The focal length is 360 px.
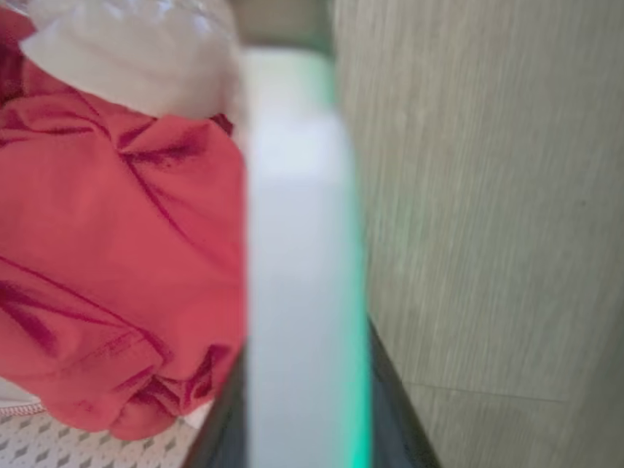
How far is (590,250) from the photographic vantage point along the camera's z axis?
186 millimetres

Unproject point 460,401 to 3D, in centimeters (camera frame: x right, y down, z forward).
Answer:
(9.2, 10.3, 22.4)

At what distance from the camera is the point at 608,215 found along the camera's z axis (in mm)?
180

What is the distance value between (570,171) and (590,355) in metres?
0.107

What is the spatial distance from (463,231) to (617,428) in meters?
0.155

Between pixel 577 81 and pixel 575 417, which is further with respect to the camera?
pixel 575 417

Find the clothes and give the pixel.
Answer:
(32, 239)

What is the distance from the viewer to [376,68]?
0.588 feet

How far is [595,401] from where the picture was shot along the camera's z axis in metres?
0.210

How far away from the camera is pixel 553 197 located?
0.182 m

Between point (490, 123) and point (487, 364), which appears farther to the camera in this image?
point (487, 364)

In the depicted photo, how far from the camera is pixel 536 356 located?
0.208 m

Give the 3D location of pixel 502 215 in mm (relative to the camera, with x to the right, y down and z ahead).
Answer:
(100, -10, 189)

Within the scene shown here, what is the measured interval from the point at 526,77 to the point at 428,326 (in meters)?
0.141

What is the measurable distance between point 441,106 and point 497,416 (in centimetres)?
18.9

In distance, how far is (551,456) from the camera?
0.224 metres

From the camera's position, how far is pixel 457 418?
0.747 ft
